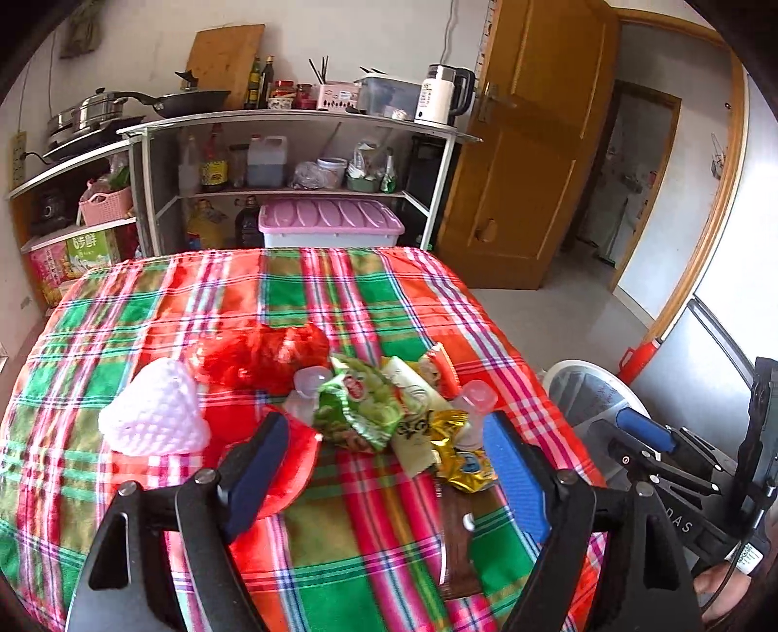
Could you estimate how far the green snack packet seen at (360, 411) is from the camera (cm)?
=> Its depth is about 17 centimeters.
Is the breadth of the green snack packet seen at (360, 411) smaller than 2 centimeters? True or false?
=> False
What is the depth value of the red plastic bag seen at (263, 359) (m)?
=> Roughly 0.19 meters from the viewpoint.
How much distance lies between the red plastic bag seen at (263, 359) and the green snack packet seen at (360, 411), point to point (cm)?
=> Best guess: 8 centimeters.
